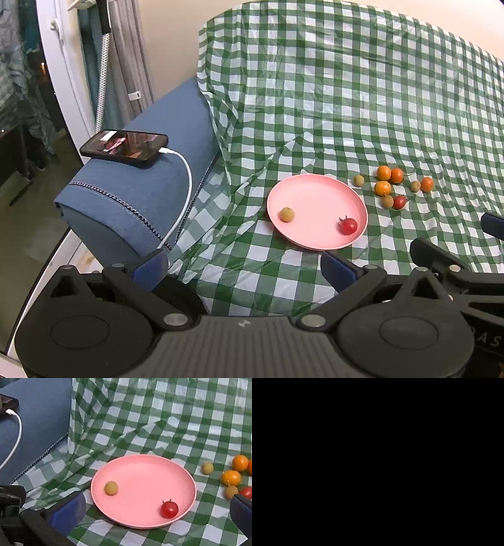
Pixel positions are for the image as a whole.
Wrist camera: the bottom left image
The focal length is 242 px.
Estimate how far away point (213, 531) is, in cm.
38.3
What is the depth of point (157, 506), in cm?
42.8
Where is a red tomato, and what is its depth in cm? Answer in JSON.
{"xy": [169, 509], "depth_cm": 39.8}
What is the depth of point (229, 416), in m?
0.687
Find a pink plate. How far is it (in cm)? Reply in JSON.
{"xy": [143, 480], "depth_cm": 48.4}
